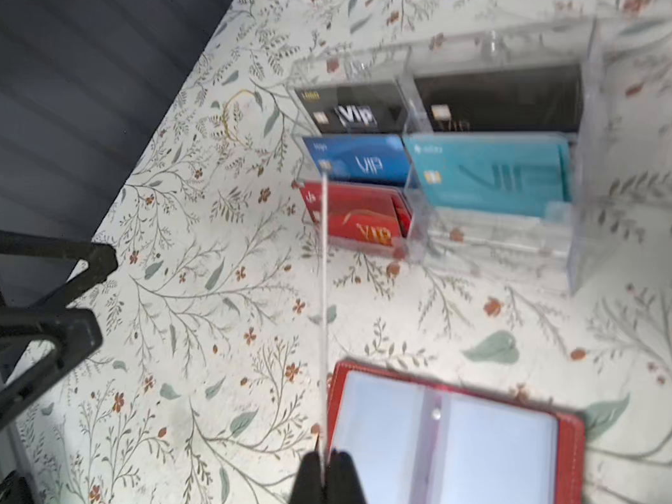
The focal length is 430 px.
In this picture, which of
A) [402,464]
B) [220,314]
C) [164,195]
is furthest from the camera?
[164,195]

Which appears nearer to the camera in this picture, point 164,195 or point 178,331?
point 178,331

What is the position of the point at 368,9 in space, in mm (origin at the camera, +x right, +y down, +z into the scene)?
(34, -244, 452)

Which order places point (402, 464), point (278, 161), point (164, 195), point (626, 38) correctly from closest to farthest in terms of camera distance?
point (402, 464)
point (626, 38)
point (278, 161)
point (164, 195)

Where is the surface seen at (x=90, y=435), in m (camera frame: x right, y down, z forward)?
(-0.256, 0.178, 0.452)

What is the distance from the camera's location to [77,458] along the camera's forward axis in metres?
0.450

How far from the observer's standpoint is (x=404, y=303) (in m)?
0.312

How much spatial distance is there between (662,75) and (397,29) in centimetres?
23.0

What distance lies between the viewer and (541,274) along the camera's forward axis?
0.268 m

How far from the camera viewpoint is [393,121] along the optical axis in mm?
284

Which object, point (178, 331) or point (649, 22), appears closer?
point (649, 22)

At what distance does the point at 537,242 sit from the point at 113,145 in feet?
1.981

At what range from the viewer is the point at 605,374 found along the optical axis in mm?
235

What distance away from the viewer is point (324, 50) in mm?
469

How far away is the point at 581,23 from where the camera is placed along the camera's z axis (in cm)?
30.9

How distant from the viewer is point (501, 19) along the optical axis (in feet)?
1.155

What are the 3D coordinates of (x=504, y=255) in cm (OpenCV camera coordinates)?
(11.0, 0.2, 28.5)

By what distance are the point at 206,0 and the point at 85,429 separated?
588 millimetres

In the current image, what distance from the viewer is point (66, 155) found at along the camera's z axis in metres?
0.599

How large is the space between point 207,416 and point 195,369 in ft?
0.149

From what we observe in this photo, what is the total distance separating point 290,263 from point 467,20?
0.254m

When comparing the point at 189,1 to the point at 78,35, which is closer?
the point at 78,35

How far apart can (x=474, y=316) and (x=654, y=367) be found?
94 millimetres
